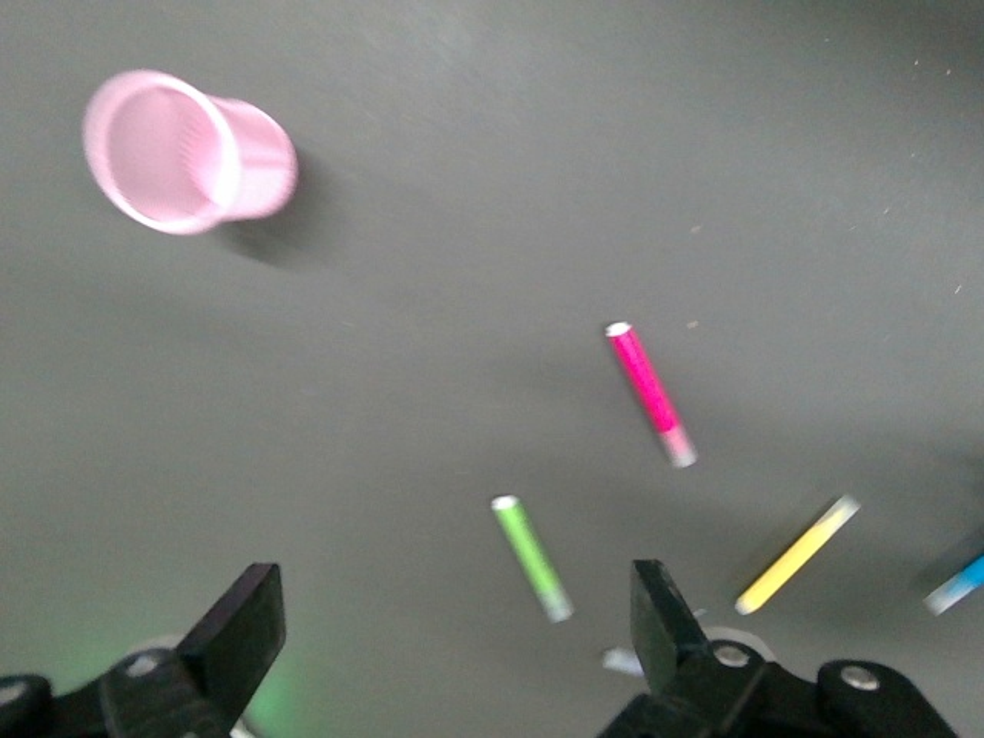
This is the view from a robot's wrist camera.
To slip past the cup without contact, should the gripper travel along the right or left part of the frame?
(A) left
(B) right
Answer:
(B)
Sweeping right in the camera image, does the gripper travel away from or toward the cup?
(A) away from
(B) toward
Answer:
(A)
